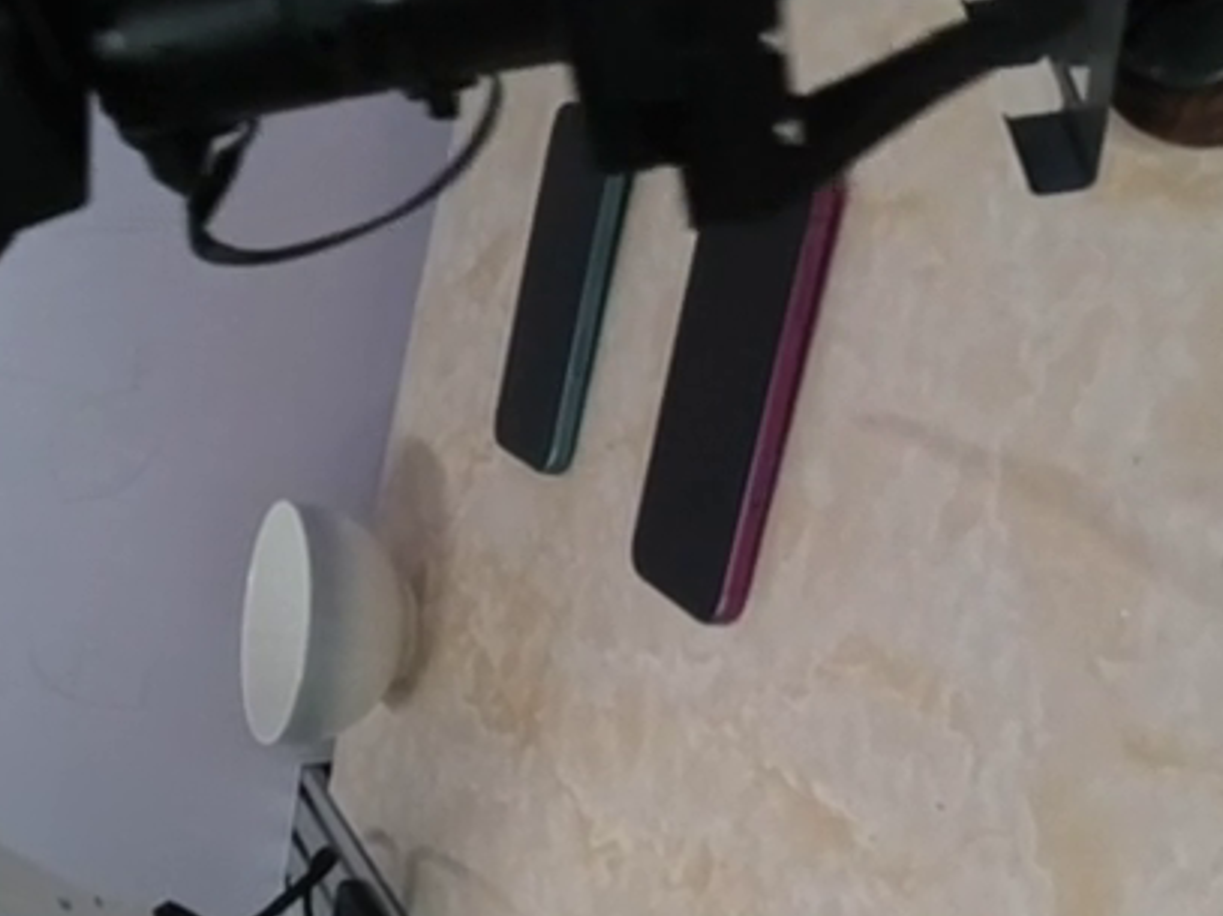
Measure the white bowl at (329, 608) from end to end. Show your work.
Actual size ≈ 11.0 cm
Edge pixels: (314, 747), (340, 514)
Apparent size = √((340 - 314)² + (747 - 514)²) = 234 px
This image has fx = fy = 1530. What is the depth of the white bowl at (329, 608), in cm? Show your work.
Distance from the camera = focal length × actual size / apparent size = 1530 × 11.0 / 234 = 71.9 cm
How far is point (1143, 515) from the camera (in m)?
0.344
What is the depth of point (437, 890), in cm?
68.8
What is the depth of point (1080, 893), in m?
0.352
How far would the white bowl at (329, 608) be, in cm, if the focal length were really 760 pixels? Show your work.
Distance from the camera = focal length × actual size / apparent size = 760 × 11.0 / 234 = 35.7 cm
